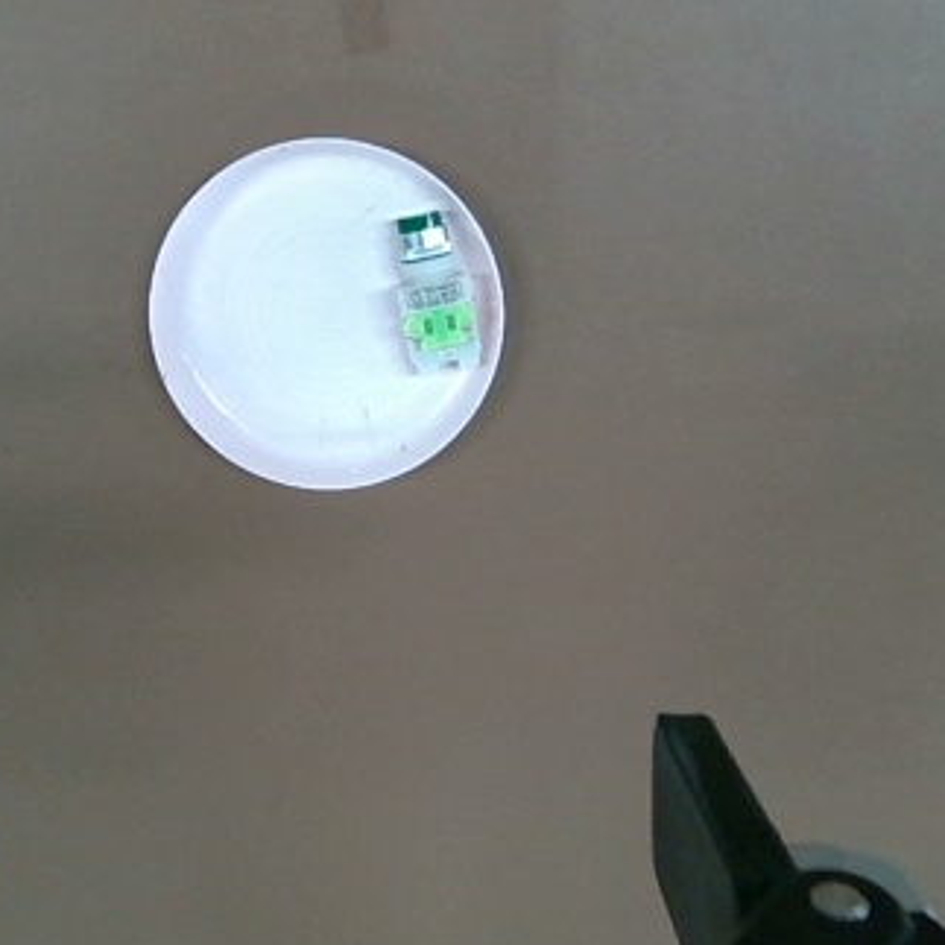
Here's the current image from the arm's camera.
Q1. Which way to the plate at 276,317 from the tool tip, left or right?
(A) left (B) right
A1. (A)

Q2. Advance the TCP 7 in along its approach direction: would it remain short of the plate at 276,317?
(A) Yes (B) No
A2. (A)

